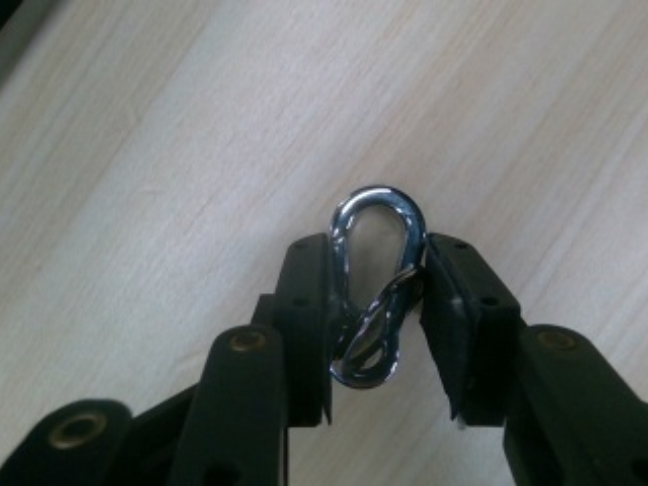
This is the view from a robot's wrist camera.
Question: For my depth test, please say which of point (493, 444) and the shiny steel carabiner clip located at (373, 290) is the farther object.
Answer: point (493, 444)

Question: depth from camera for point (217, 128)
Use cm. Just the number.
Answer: 11.1

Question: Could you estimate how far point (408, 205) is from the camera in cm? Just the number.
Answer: 10.5

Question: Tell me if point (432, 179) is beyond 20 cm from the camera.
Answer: Nope

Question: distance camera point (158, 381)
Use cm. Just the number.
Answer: 11.5

